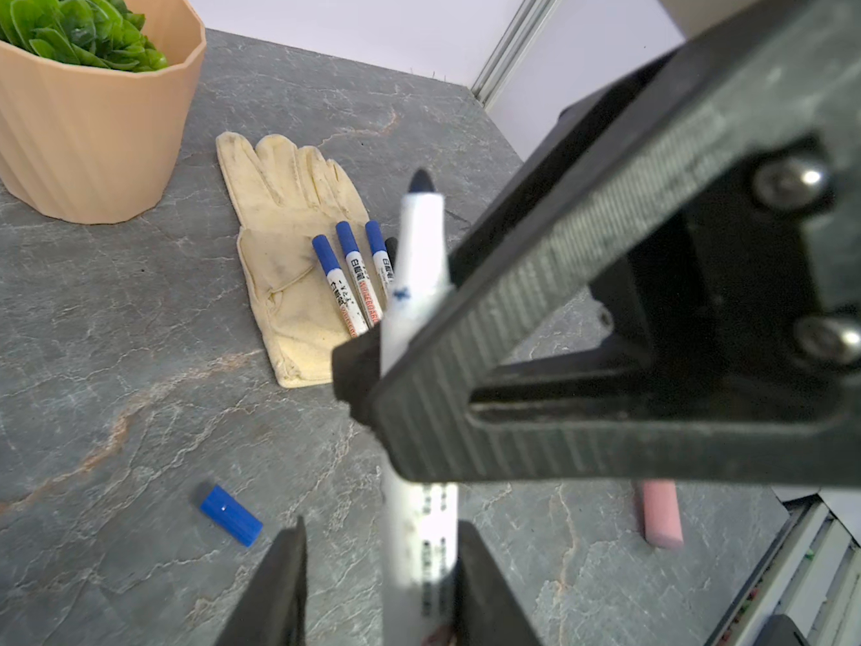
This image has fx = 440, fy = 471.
With the camera turning leftward, would whatever is at the centre of the current view leave the shot later or earlier than the glove?
earlier
If the photo is rotated 90 degrees clockwise, which ends up farther right: the blue cap at pixel x=230, y=513 or the glove?
the glove
If I draw an arrow from the blue cap at pixel x=230, y=513 to the gripper, does it point left or right?
right
If the glove and the blue cap at pixel x=230, y=513 were towed in a line straight toward the camera, would the blue cap at pixel x=230, y=513 be in front?
yes
Which half of the photo could you skip when looking for the glove, left or right?
right
With the camera turning rightward, would whatever is at the centre of the current view leave the shot earlier or later than the blue cap at pixel x=230, y=513?
later
